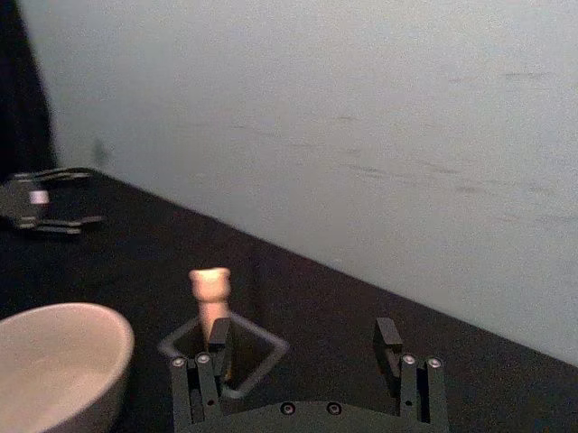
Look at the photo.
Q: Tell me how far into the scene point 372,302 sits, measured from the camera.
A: I'd say 46.5 centimeters.
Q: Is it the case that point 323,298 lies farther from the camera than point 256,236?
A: No
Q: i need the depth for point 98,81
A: Point 98,81 sits about 73.2 centimeters away.
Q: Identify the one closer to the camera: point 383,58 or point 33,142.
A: Point 383,58 is nearer the lens.
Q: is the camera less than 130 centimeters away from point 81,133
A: Yes
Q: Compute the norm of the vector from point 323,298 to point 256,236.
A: Somewhere around 18.5 centimeters.
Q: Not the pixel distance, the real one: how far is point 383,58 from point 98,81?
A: Roughly 60.7 centimeters in a straight line.
